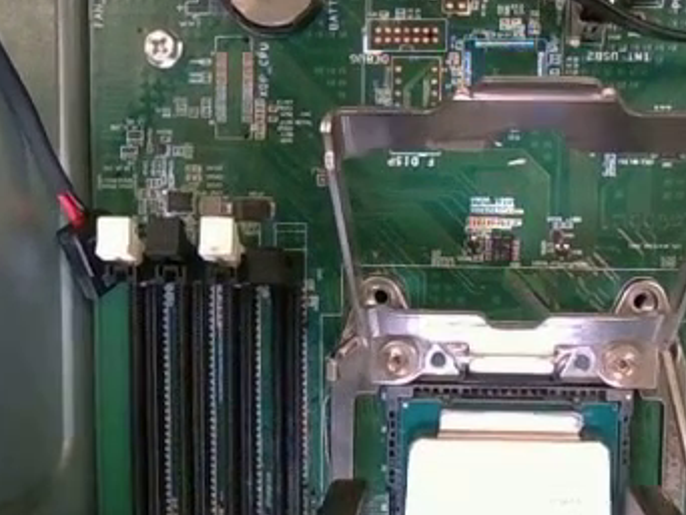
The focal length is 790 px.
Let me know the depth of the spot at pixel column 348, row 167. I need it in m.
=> 0.171 m.
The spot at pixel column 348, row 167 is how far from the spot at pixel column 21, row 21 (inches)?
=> 2.7 in.
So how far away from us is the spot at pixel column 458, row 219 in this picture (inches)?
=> 6.6 in.
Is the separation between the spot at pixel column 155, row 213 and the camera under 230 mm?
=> Yep.
